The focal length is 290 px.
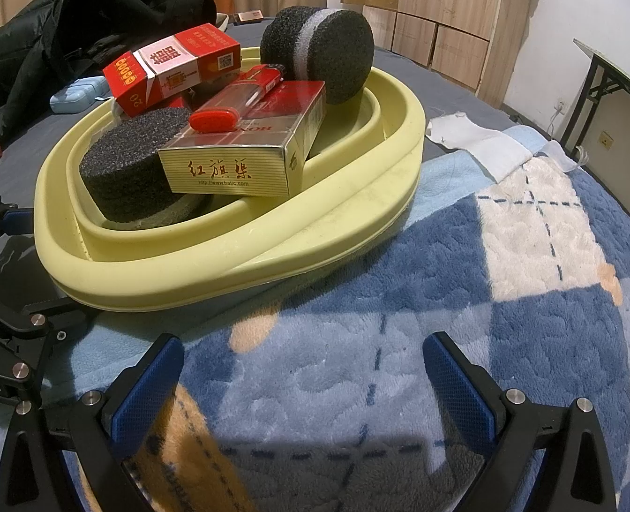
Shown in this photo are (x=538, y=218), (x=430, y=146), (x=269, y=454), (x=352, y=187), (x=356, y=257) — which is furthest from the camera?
(x=430, y=146)

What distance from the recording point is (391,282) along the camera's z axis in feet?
0.472

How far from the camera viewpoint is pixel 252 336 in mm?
121

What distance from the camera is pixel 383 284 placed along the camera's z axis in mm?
143

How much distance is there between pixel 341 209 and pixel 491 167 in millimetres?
186

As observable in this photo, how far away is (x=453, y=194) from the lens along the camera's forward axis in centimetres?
19.4

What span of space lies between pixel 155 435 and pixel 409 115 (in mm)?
208

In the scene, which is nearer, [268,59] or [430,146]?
[268,59]

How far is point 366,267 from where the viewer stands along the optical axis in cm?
14.8

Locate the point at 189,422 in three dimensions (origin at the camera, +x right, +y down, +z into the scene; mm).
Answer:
(-49, 66, 96)

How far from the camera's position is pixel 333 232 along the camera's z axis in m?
0.111

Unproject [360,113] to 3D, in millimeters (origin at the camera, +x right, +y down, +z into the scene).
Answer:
(36, -109, 206)

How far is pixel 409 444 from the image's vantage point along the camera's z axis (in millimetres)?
95

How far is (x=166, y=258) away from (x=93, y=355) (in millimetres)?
68

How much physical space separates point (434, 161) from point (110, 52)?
1.671ft

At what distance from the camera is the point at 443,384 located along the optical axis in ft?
0.326

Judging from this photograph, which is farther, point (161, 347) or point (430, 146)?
point (430, 146)

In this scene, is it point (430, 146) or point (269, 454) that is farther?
point (430, 146)

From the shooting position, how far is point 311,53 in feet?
0.490

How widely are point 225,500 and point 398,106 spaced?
236 mm

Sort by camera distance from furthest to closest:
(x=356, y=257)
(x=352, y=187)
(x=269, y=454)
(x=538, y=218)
(x=538, y=218)
(x=356, y=257)
(x=352, y=187)
(x=269, y=454)

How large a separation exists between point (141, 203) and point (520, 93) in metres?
2.114

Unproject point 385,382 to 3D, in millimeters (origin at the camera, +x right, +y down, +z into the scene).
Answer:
(30, 53, 113)
